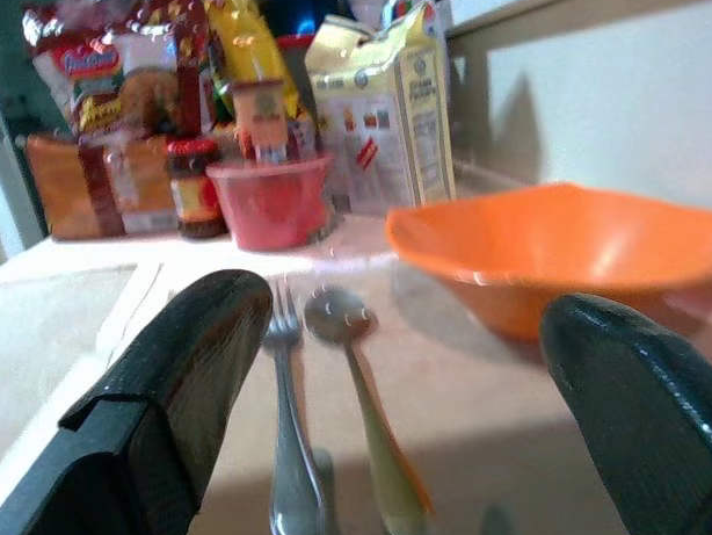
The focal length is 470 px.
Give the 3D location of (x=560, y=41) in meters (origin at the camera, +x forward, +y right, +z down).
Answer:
(0.424, 0.186, -0.205)

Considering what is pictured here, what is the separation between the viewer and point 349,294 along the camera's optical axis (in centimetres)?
34.1

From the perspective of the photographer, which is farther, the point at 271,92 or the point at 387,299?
the point at 271,92

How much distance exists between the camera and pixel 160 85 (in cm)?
53.8

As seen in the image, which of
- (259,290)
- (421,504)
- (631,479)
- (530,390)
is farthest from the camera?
(530,390)

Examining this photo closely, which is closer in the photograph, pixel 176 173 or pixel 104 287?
pixel 104 287

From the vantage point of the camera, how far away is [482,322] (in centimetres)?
28.4

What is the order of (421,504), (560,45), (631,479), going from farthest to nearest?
(560,45) → (421,504) → (631,479)

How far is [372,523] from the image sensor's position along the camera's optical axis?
18.0 centimetres

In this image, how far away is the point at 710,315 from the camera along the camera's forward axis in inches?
11.11

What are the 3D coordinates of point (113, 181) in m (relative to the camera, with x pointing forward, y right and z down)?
(0.563, -0.288, -0.102)

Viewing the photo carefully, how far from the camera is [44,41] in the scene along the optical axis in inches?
20.97

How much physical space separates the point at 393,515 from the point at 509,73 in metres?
0.488

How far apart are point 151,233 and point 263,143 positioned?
0.209 meters

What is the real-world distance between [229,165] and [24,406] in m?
0.292

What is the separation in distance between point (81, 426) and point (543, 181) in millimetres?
493

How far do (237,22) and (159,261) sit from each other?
297 millimetres

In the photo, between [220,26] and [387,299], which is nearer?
[387,299]

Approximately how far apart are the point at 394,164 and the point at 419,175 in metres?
0.030

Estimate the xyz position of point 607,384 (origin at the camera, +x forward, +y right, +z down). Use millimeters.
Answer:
(78, 42, 20)

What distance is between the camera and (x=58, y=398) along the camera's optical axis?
264 millimetres

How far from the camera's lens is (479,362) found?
26.2 cm

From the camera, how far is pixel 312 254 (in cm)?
46.4
